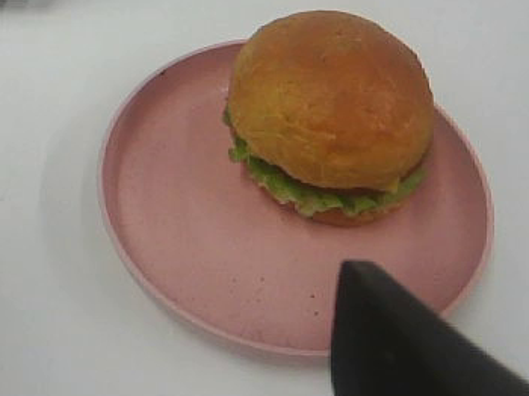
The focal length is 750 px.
Q: distance between the burger at (333, 115) and the round pink plate at (183, 209)?
[A] 2.0 inches [B] 1.0 inches [C] 0.5 inches [D] 3.9 inches
D

Would you mind estimating how wide the burger is?
[A] 7.6 inches [B] 3.9 inches
B

